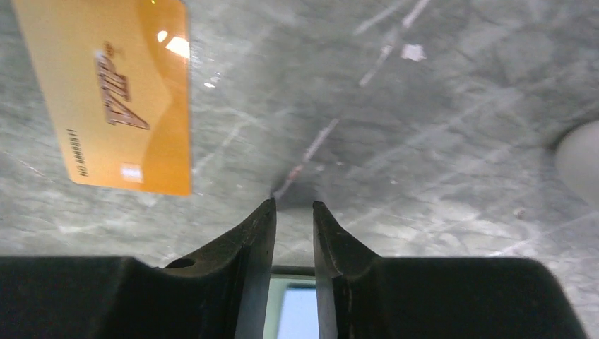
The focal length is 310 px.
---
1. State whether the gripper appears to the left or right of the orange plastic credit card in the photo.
right
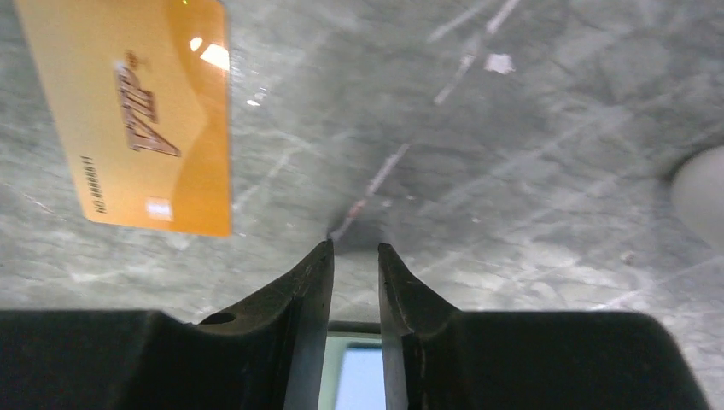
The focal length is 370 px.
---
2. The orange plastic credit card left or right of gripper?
left
